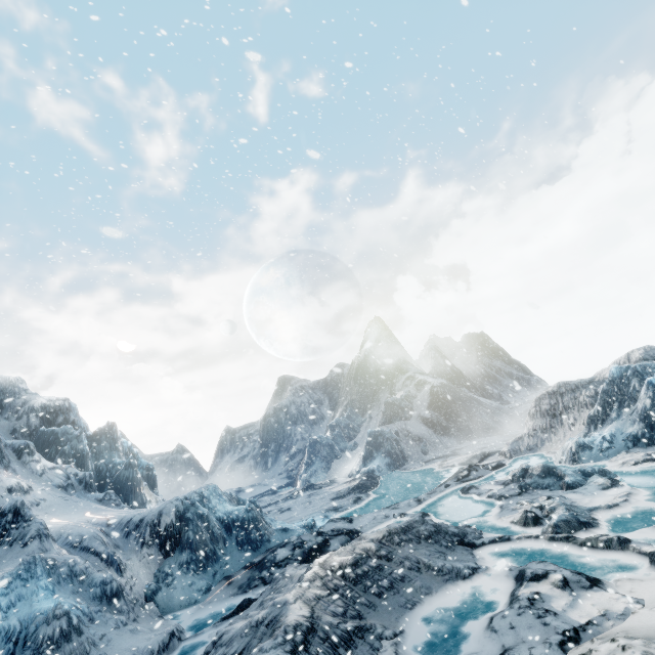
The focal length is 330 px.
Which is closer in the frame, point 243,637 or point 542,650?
point 542,650

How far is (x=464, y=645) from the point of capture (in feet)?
28.8

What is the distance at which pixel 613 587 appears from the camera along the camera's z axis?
9.00m

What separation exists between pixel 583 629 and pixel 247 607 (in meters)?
12.8

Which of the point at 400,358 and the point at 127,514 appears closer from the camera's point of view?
the point at 127,514

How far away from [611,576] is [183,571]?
66.2 feet

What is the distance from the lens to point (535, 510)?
603 inches

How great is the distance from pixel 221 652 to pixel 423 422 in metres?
48.2

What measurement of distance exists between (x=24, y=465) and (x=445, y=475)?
37953mm

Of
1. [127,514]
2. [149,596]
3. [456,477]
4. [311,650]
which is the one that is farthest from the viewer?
[456,477]

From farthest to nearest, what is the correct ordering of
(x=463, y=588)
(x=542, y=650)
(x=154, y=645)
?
1. (x=154, y=645)
2. (x=463, y=588)
3. (x=542, y=650)

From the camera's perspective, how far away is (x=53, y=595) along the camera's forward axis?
13305 millimetres

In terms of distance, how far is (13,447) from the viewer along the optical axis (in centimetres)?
2866

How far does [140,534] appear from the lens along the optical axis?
20.0 m

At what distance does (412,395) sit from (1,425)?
56.8m

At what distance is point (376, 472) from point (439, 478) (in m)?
13.9

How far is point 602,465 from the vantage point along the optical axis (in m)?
20.6

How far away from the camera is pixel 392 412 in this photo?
2275 inches

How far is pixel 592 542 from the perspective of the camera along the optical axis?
37.1 feet

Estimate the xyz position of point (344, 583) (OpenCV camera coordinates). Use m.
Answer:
(0.61, 9.26, 11.83)

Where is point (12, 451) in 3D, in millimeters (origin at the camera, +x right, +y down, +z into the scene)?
(-27207, 10750, 28312)

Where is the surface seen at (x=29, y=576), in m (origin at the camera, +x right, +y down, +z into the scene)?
(-12.06, 10.08, 13.24)

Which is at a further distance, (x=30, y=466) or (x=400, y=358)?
(x=400, y=358)
